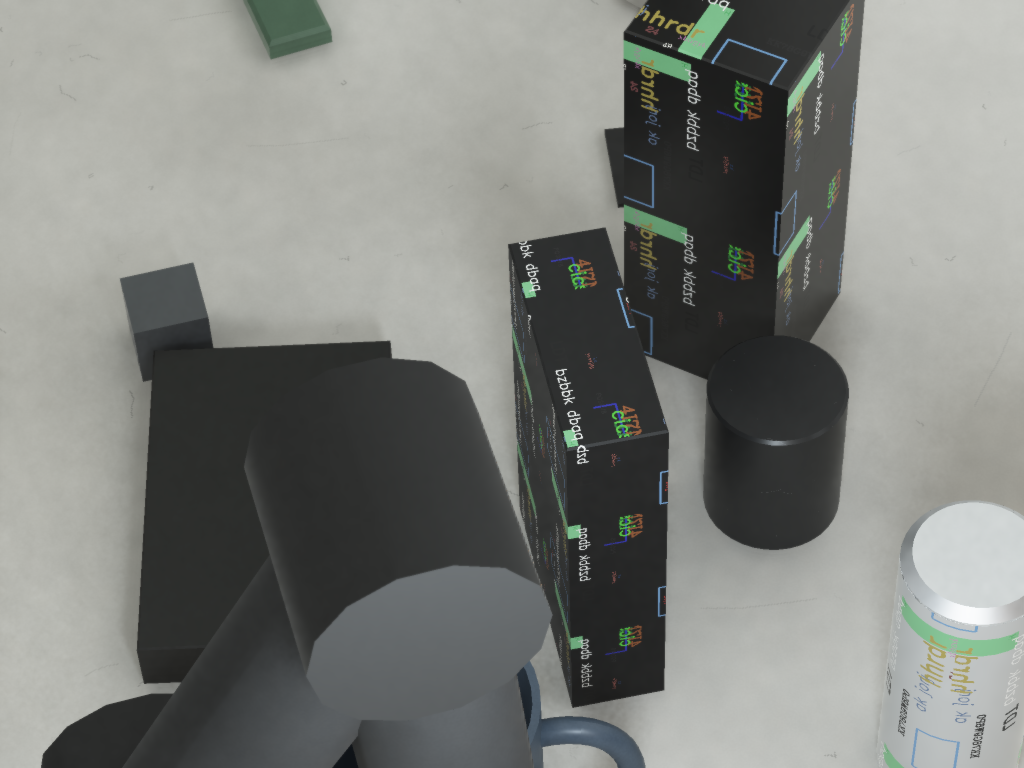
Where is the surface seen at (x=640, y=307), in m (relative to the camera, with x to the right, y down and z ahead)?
(0.053, -0.032, 1.262)

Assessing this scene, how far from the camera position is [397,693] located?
728 millimetres

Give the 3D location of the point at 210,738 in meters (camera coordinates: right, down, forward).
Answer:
(-0.078, 0.091, 0.783)

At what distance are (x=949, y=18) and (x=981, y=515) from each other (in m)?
0.41

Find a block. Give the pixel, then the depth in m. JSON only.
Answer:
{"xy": [165, 313], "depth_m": 1.266}

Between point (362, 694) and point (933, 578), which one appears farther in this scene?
point (933, 578)

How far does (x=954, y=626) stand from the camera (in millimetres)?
1041

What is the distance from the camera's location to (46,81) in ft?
4.59

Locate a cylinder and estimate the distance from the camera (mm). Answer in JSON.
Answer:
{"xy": [774, 441], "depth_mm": 1166}

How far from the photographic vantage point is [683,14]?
3.768 feet

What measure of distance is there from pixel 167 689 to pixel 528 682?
181mm

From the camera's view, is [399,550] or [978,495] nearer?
[399,550]

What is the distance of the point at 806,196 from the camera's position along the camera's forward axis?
119.8cm

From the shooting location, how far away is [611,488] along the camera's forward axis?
107.1 centimetres

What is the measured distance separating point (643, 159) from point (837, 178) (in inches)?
3.49

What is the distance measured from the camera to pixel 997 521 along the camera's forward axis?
1.06 meters

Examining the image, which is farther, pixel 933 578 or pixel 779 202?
pixel 779 202

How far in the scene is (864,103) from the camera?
4.512 ft

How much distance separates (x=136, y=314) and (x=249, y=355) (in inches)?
2.00
